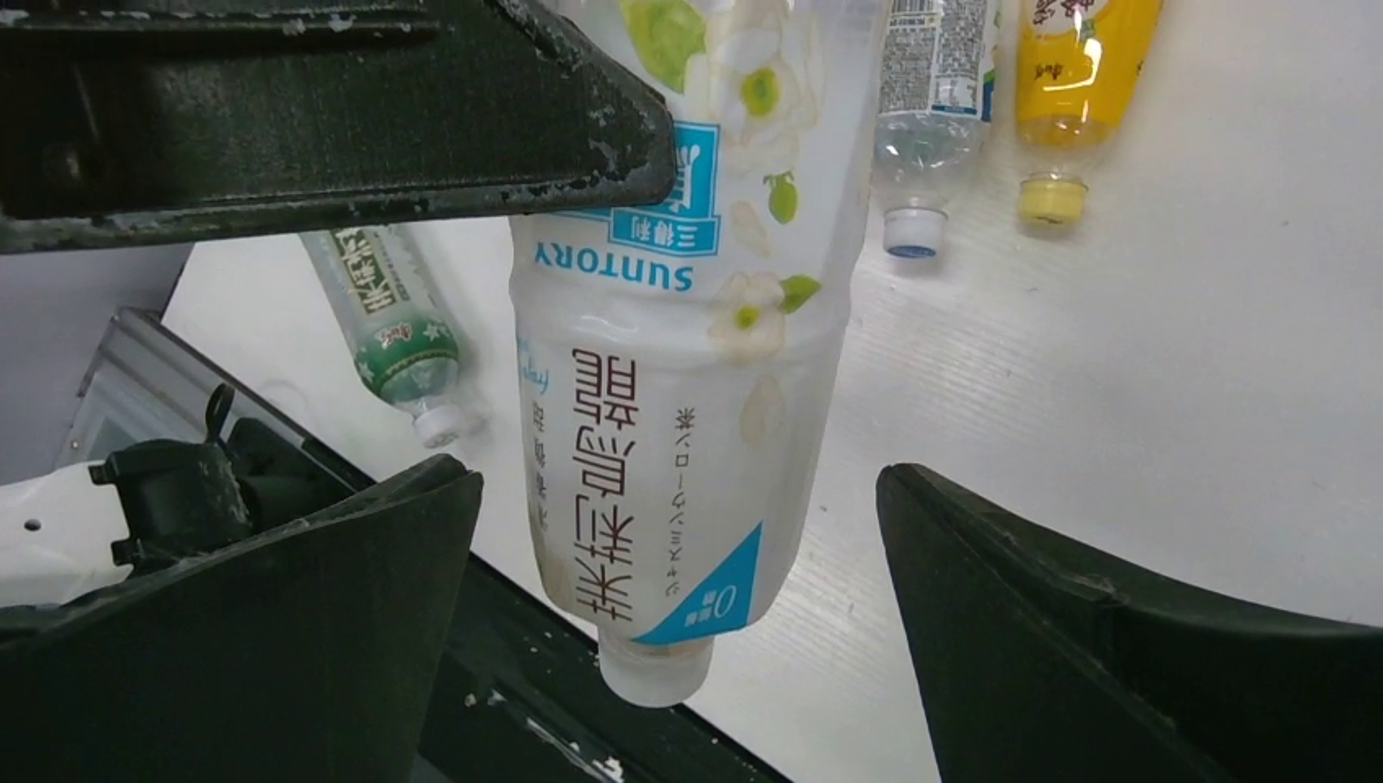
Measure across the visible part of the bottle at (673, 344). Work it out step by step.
Actual span ≈ 5.7 cm
Edges: (517, 331), (837, 359)
Apparent span = √((837 − 517)² + (359 − 331)²) = 321 px
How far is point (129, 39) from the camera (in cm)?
8.3
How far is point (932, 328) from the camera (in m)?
0.393
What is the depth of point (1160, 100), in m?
0.363
